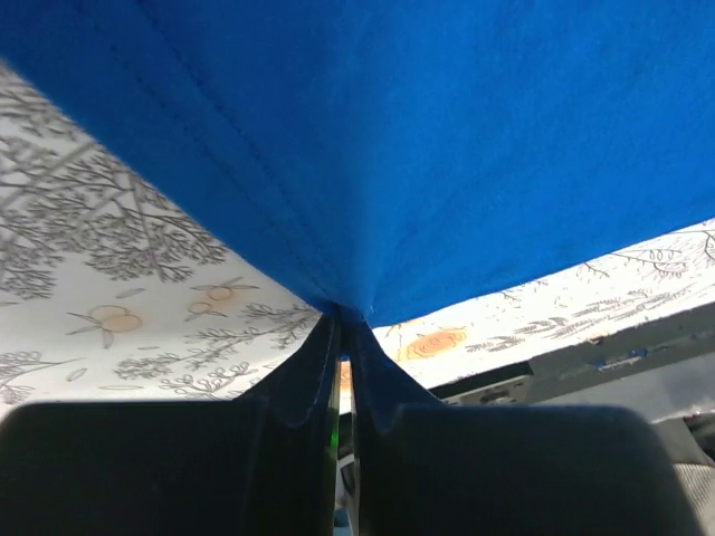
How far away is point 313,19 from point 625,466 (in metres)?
0.068

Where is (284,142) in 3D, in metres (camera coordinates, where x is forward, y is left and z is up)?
(0.084, 0.012, 0.025)

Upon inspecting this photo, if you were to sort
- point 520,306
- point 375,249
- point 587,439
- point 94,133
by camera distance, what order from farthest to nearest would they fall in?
point 520,306
point 375,249
point 94,133
point 587,439

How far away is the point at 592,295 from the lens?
0.597 ft

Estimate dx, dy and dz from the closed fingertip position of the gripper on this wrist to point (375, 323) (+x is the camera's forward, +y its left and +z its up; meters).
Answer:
(0.004, -0.011, 0.000)

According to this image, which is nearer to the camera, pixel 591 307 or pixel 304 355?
pixel 304 355

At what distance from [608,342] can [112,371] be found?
0.247 m

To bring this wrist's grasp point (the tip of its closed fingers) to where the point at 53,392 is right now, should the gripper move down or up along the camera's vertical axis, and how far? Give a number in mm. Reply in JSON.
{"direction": "down", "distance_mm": 24}

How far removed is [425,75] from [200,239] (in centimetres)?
6.1

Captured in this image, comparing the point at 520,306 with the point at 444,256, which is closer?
the point at 444,256

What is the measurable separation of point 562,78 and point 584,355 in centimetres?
21.5

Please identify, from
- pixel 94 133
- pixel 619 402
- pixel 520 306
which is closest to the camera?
pixel 94 133

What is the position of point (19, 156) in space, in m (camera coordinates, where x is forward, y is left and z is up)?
(0.075, 0.057, 0.020)

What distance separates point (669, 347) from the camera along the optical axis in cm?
28.6

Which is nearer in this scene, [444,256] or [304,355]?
[304,355]

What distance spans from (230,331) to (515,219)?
0.307ft

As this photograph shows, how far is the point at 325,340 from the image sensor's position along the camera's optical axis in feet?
0.380

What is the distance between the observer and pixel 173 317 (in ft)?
0.421

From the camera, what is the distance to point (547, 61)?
8.3 centimetres

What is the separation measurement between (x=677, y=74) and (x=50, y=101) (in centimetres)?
11.9

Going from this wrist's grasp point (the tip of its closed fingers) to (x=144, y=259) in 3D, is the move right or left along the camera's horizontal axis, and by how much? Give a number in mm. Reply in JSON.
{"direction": "left", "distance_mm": 48}

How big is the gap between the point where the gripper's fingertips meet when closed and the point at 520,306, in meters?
0.075

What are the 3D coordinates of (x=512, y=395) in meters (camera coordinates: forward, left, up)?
(0.284, -0.107, -0.081)

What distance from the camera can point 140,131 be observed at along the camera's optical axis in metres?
0.075

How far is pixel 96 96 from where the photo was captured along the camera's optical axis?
68mm

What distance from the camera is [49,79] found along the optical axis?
65 millimetres

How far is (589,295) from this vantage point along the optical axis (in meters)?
0.181
